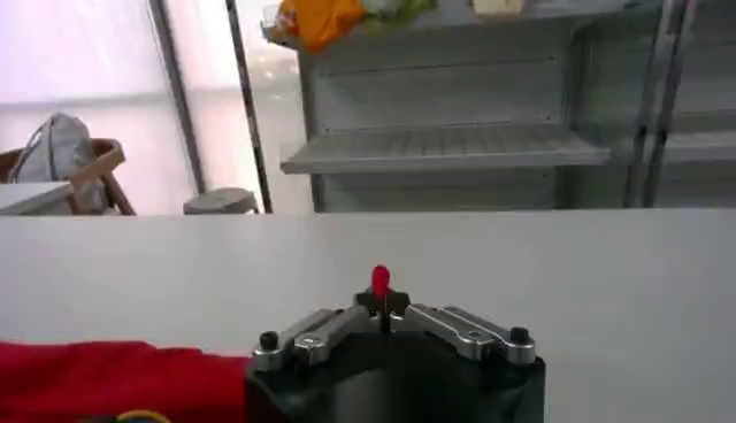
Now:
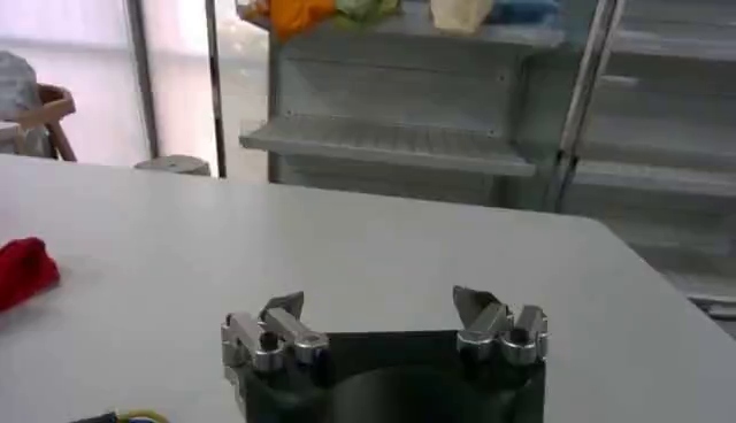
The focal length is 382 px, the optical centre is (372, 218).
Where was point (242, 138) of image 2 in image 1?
[282, 164]
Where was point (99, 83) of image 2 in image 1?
[144, 129]
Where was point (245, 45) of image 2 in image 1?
[276, 71]
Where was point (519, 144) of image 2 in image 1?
[583, 127]
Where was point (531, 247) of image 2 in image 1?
[663, 258]
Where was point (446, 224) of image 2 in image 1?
[539, 239]
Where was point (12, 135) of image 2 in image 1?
[65, 193]
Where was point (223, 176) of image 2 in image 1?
[268, 207]
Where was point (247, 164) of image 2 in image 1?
[290, 189]
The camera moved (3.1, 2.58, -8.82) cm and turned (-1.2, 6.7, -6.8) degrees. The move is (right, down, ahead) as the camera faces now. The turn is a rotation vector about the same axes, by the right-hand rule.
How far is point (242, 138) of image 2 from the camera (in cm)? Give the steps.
Match in image 1: (282, 164)
Lens distortion: small
Without the rotation = (282, 164) rotated by (1.2, -6.7, 6.8) degrees = (241, 140)
Disparity in y = 140 - 138 = 2 px, too small to triangulate
Depth by eye: about 118.2 cm
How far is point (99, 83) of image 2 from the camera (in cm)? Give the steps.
Match in image 1: (144, 129)
Lens distortion: small
Without the rotation = (144, 129) rotated by (1.2, -6.7, 6.8) degrees = (91, 81)
Disparity in x = 91 - 99 = -8 px, too small to triangulate
Depth by eye: about 179.3 cm
